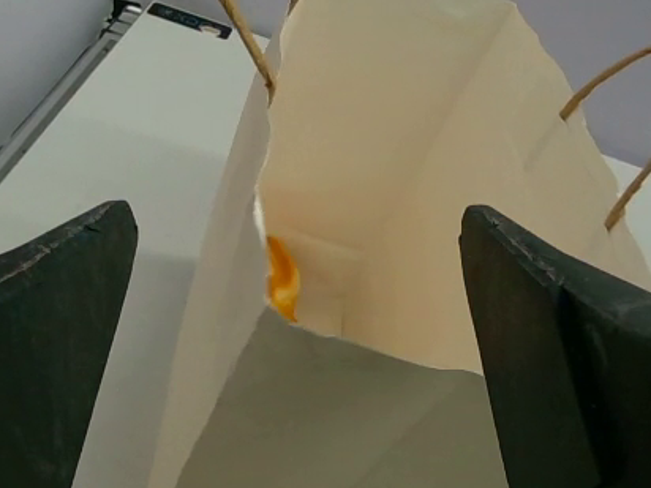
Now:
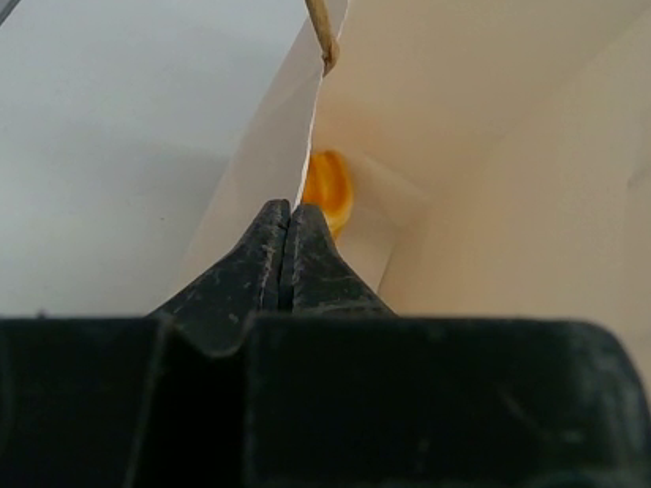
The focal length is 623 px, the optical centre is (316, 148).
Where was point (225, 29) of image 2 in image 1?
[226, 149]
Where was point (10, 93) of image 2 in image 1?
[41, 201]
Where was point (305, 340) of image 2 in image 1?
on the gripper
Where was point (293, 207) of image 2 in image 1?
on the gripper
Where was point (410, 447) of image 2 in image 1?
on the gripper
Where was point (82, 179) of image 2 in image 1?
hidden
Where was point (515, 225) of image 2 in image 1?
hidden
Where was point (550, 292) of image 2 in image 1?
hidden
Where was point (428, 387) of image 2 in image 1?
on the gripper
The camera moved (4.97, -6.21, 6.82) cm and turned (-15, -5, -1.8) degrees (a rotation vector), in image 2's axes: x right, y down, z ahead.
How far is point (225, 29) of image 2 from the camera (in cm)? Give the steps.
Same point in image 1: (226, 149)
Lens distortion: small
Without the rotation = (226, 149) rotated by (15, 5, 1.8) degrees = (282, -19)
Parallax in x = 282 − 225 = 57 px
Pixels from centre = 282 − 316 = -34 px
Depth = (focal length × move right − pixels from centre × move ahead) ÷ parallax = (623 × 4.97 − (-34) × 6.82) ÷ 57 = (3096.31 − (-231.88)) ÷ 57 = 3328.19 ÷ 57 = 58.4 cm
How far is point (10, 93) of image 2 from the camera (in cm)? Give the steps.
Same point in image 1: (41, 201)
Lens distortion: small
Without the rotation = (41, 201) rotated by (15, 5, 1.8) degrees = (102, 30)
Parallax in x = 102 − 10 = 92 px
Pixels from centre = 102 − 316 = -214 px
Depth = (focal length × move right − pixels from centre × move ahead) ÷ parallax = (623 × 4.97 − (-214) × 6.82) ÷ 92 = (3096.31 − (-1459.48)) ÷ 92 = 4555.79 ÷ 92 = 49.5 cm
